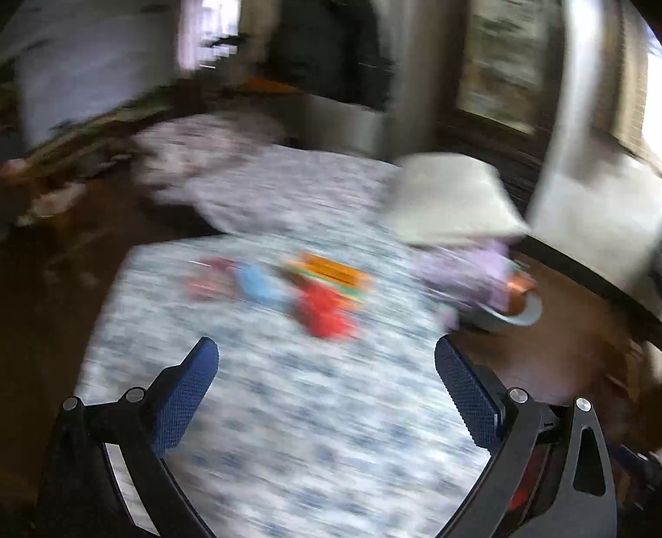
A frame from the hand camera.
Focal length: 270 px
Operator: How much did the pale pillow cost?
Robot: Can't tell from the photo.
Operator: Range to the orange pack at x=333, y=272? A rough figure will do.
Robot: 14 in
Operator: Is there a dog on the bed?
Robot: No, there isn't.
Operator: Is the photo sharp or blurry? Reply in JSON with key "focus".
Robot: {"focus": "blurry"}
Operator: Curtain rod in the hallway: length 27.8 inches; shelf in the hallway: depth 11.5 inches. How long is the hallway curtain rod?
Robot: 27.8 inches
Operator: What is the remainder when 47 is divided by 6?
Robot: The remainder is 5.
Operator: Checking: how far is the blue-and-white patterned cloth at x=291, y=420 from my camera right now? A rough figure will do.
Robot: 9 in
